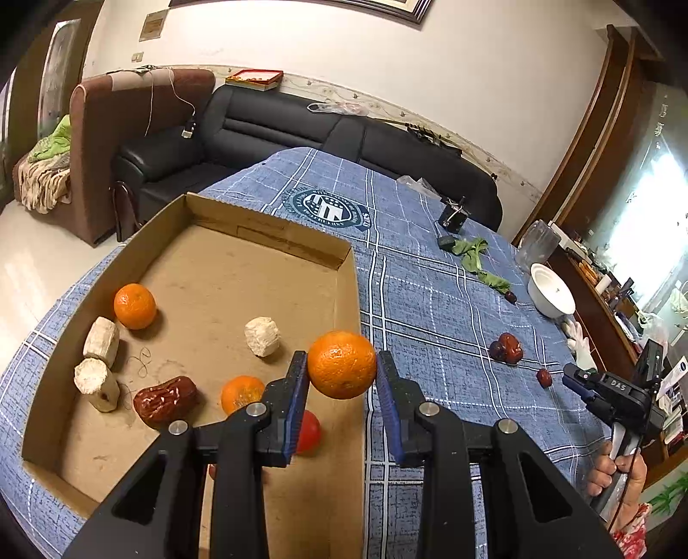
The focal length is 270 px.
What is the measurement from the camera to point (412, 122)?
1.279m

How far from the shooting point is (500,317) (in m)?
0.377

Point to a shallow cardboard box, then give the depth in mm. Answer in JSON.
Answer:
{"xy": [275, 227], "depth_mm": 273}

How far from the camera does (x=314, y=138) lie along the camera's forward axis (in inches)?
47.03

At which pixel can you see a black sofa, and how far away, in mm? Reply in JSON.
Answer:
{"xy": [300, 128], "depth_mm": 1171}

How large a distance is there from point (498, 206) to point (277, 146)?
1.267 meters

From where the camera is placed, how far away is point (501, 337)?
0.315 m

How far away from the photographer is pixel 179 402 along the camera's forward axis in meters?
0.123

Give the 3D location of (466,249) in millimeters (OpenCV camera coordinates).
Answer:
(253, -81, 495)

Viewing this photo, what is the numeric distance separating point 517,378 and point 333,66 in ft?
5.496

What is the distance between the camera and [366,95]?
1.226m

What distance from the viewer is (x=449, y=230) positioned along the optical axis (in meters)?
0.555

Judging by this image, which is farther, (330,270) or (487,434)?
(330,270)

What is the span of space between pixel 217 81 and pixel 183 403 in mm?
1935

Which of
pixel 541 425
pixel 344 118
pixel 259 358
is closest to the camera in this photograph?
pixel 259 358

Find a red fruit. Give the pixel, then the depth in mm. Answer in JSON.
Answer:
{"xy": [308, 432], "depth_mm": 141}

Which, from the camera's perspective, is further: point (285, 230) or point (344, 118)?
point (344, 118)

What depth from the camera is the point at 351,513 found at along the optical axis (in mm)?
112

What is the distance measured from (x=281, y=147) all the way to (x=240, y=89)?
0.500 m

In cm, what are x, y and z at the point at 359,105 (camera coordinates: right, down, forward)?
(9.5, -105.0, 124.1)

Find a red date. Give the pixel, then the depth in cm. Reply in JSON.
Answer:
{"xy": [164, 402], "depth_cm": 11.6}
